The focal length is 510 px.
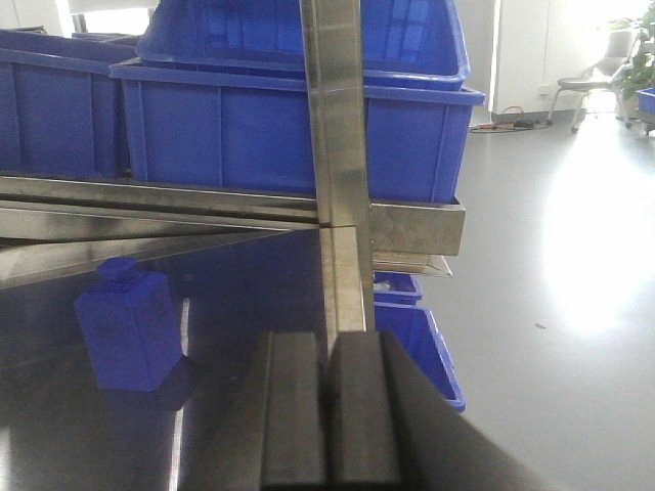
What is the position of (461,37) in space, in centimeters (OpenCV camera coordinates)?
(18.7, -26.4, 70.4)

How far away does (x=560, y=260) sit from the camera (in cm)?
208.7

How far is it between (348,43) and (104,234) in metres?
0.376

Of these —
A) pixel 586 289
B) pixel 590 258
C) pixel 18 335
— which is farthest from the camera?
pixel 590 258

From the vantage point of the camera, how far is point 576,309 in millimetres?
1741

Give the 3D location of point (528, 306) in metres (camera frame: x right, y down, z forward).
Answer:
(0.709, 0.278, 1.778)

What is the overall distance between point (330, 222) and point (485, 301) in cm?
136.3

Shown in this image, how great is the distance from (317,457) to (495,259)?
219.0 centimetres

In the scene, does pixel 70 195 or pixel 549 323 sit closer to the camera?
pixel 70 195

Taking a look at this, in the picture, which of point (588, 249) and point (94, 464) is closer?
point (94, 464)

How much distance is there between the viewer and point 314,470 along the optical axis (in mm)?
74

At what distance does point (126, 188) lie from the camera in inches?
25.74

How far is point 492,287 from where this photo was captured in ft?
6.293

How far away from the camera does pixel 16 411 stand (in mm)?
338

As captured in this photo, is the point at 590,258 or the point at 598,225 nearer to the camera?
the point at 590,258

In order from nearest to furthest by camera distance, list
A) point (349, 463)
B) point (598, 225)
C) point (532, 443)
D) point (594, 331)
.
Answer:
point (349, 463), point (532, 443), point (594, 331), point (598, 225)

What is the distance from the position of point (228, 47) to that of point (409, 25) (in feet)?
1.054

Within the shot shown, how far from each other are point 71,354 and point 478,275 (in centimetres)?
181.4

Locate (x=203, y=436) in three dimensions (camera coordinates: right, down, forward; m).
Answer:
(-0.076, 0.129, 0.313)

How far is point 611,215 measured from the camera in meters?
2.484

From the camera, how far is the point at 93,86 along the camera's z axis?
69.1 centimetres

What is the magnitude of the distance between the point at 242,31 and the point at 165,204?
0.389 meters

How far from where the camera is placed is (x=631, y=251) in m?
2.111
